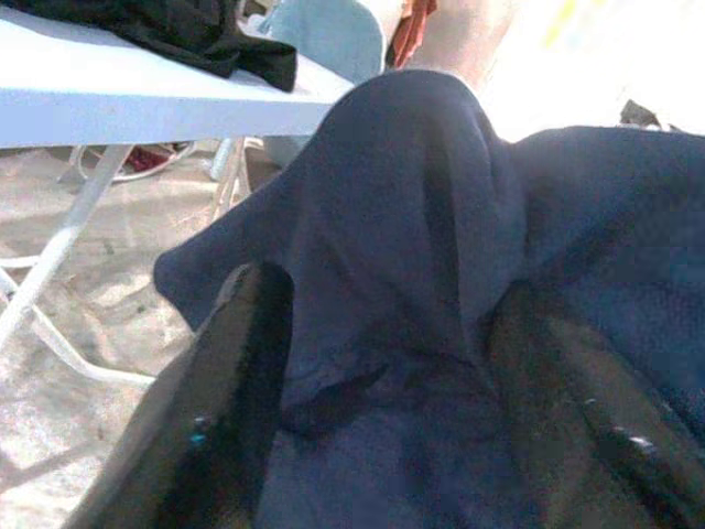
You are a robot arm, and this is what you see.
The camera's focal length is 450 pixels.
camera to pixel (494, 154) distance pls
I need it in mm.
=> approx. 93 millimetres
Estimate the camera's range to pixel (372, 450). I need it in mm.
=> approx. 121 millimetres
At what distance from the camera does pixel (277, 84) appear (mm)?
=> approx. 484 millimetres
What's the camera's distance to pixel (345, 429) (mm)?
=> approx. 125 millimetres
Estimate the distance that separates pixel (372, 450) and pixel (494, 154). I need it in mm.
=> approx. 82 millimetres
